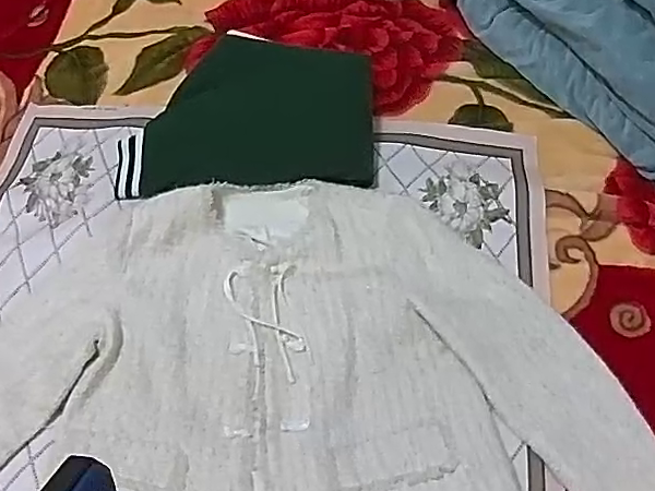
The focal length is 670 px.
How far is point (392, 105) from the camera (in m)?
1.004
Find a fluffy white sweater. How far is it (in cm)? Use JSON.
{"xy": [316, 367], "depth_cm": 74.6}
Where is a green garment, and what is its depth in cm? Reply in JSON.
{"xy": [261, 116], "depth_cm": 89.0}
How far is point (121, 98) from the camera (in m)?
0.981
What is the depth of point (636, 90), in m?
0.897
